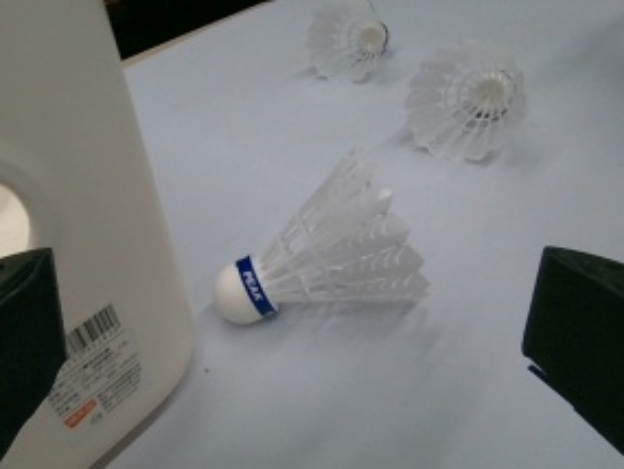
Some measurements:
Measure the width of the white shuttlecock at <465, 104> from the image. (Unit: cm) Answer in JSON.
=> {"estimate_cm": 6.8}
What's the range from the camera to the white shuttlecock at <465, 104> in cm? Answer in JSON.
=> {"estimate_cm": 27.8}
